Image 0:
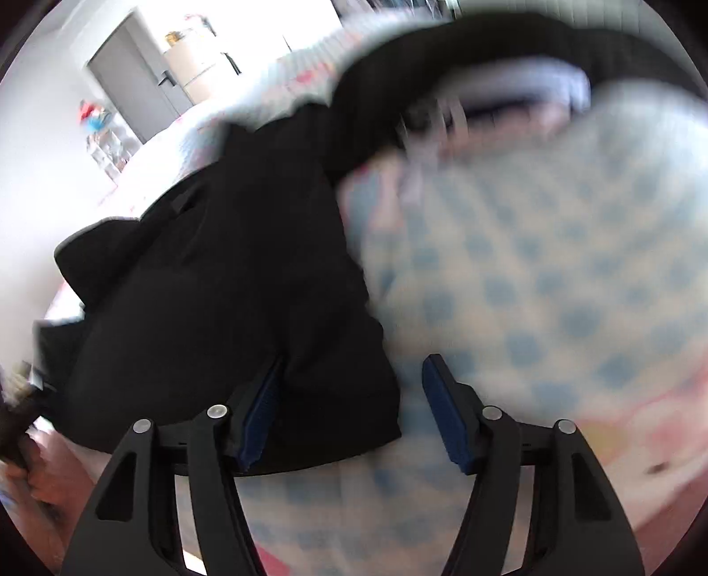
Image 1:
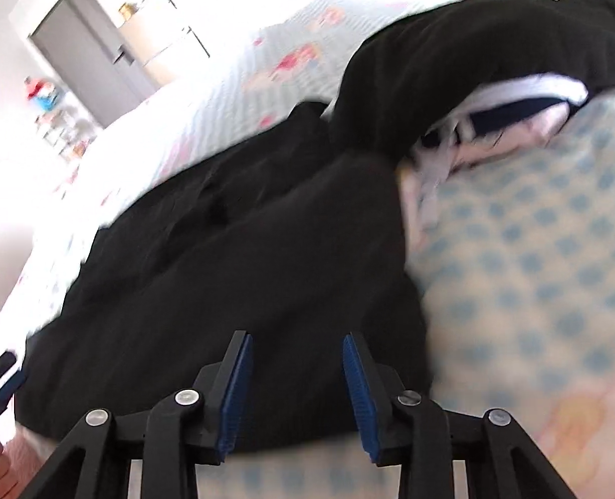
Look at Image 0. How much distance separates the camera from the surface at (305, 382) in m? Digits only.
0.116
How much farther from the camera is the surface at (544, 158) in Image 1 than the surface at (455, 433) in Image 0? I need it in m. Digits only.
0.118
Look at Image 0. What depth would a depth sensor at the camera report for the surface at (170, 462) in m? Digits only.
0.059
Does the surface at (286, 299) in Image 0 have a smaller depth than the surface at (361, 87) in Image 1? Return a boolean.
true
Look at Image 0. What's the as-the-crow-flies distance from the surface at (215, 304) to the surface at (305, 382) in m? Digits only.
0.063
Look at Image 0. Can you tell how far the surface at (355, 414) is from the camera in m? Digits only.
0.115
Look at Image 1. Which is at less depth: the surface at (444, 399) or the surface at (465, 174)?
surface at (444, 399)
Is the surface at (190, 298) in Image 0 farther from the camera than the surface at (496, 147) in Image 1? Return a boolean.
false
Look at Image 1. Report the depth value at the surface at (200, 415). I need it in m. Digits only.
0.071
